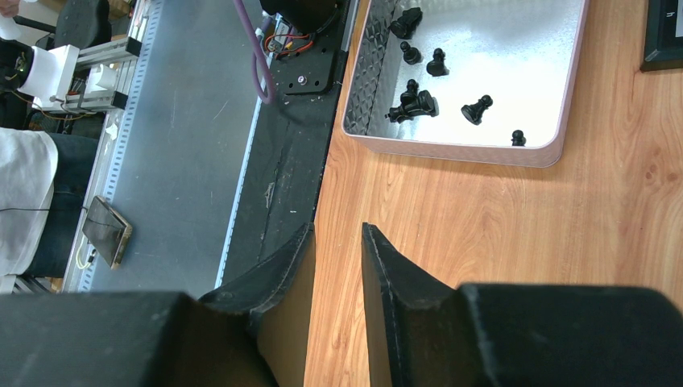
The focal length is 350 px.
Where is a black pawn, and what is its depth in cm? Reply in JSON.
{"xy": [473, 110], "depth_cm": 28.7}
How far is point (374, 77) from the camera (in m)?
0.349
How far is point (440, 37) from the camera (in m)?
0.328
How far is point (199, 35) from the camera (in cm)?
56.8
